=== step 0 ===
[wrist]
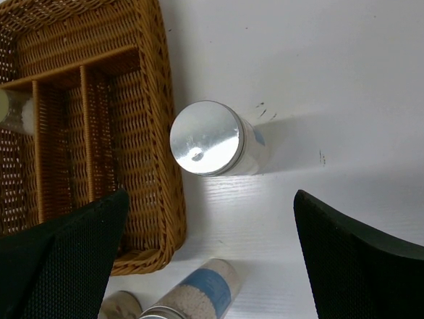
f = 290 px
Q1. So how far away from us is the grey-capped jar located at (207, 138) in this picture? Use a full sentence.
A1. The image puts the grey-capped jar located at (207, 138) at a depth of 21.4 cm.

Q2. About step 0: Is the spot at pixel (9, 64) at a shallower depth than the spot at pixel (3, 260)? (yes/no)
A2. no

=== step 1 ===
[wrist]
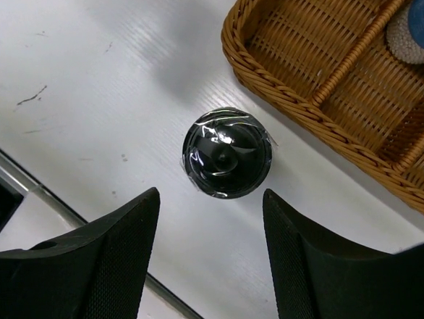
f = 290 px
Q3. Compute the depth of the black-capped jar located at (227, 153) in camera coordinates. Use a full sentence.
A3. In this image, the depth of the black-capped jar located at (227, 153) is roughly 18.0 cm.

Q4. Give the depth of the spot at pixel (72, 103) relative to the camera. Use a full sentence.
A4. The distance between the camera and the spot at pixel (72, 103) comes out to 31.4 cm.

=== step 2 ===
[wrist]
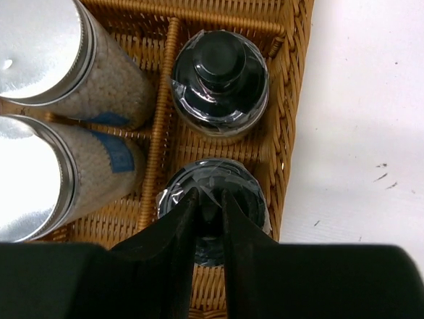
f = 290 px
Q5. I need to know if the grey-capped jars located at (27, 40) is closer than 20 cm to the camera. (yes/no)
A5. yes

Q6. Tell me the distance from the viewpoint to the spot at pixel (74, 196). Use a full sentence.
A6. From the viewpoint of this photo, the spot at pixel (74, 196) is 13.8 cm away.

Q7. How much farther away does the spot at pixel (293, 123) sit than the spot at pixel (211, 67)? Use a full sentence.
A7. Along the viewing axis, the spot at pixel (293, 123) lies beyond the spot at pixel (211, 67) by 8.8 cm.

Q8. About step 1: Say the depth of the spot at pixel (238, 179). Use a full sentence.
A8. The distance from the camera to the spot at pixel (238, 179) is 18.5 cm.

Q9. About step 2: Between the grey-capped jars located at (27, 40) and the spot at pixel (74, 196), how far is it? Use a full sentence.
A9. The spot at pixel (74, 196) and the grey-capped jars located at (27, 40) sit about 7.2 cm from each other.

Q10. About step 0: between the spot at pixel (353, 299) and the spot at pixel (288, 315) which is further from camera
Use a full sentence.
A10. When the spot at pixel (353, 299) and the spot at pixel (288, 315) are compared by camera distance, the farther is the spot at pixel (288, 315).

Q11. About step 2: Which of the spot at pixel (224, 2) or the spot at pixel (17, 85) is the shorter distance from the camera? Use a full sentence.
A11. In the comparison between the spot at pixel (224, 2) and the spot at pixel (17, 85), the closer to the camera is the spot at pixel (17, 85).

